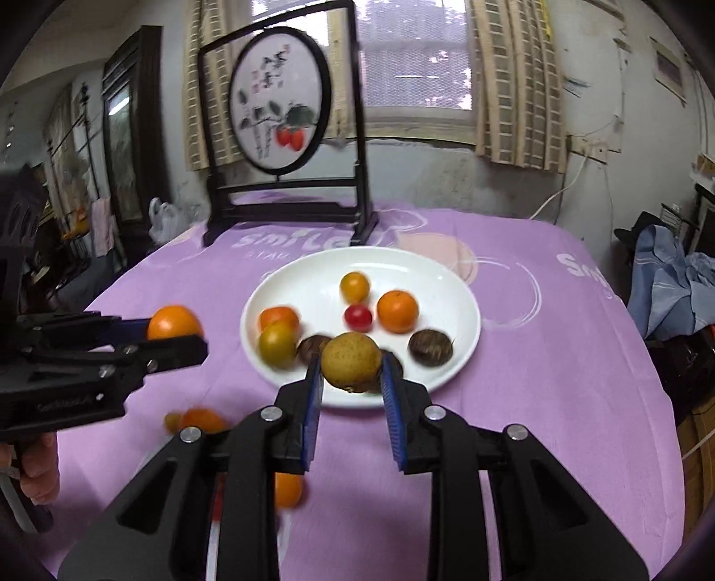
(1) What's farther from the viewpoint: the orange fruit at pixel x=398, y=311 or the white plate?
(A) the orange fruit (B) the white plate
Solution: (B)
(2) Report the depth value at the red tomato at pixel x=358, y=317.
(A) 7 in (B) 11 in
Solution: (B)
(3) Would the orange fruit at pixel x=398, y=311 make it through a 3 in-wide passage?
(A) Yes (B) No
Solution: (A)
